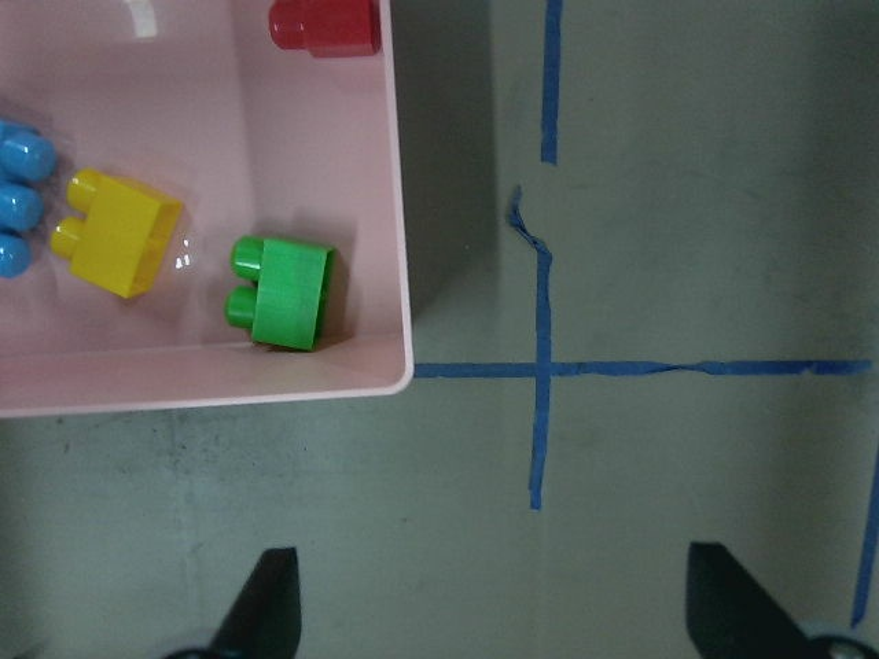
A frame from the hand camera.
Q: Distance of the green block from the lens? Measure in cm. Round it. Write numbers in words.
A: thirty-nine centimetres
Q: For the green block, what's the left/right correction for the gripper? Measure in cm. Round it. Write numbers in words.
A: left: eleven centimetres
